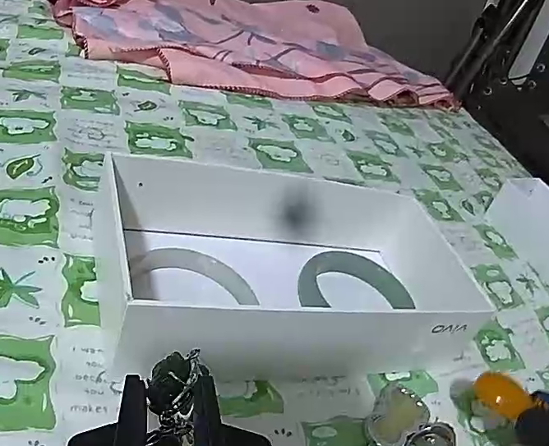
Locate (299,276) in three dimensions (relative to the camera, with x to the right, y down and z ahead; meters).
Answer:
(0.013, 0.028, 0.264)

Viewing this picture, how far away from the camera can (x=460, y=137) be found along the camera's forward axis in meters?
0.615

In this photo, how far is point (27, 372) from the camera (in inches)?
6.43

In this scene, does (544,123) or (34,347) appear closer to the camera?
(34,347)

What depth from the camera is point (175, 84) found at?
41.7 centimetres

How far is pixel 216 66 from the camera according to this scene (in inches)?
17.05

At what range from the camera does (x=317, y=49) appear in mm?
642

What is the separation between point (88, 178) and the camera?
27.4 centimetres

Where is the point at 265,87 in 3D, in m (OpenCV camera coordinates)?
(-0.006, -0.126, 0.461)

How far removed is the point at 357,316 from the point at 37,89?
28.3 cm

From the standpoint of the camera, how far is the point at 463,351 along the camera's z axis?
278 millimetres

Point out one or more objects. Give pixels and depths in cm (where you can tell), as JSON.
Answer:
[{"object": "dark-stone chain necklace", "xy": [171, 375]}, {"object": "white box", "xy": [299, 342], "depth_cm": 19.6}]

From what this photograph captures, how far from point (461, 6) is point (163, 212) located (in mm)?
945

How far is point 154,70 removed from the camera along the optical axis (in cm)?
42.5

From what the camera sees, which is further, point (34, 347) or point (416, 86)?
point (416, 86)

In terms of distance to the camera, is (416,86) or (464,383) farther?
(416,86)

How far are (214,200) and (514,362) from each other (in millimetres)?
213

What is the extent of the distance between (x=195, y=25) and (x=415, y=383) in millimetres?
431
